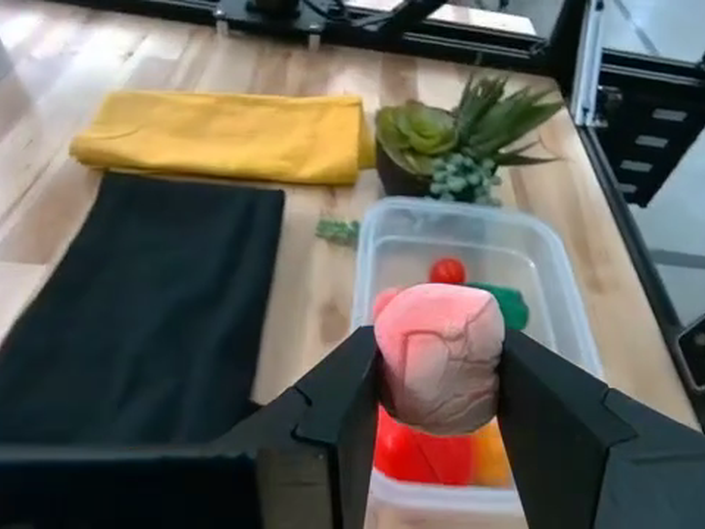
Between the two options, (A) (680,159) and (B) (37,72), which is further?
(A) (680,159)

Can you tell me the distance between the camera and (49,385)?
281mm

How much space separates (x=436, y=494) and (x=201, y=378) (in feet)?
0.506

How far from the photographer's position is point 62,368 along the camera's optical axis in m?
0.288

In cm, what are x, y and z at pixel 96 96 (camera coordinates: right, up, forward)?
(-24.0, 15.9, 47.3)

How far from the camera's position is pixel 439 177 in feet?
1.130

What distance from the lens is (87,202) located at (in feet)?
1.249

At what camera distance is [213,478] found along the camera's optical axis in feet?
0.117

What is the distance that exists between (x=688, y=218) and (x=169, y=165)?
217.1 cm

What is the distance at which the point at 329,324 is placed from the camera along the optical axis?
32.7 cm

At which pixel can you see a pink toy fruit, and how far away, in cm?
(435,357), 9.0 cm

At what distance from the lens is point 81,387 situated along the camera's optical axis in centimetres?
28.0

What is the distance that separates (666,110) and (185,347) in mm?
668

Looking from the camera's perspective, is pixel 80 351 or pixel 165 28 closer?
pixel 80 351

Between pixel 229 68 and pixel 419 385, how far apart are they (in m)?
0.522

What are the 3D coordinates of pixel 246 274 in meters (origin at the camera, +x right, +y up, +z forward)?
(-0.071, -0.007, 0.331)

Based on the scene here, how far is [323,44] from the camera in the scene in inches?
23.21

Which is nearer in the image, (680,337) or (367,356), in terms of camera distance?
(367,356)
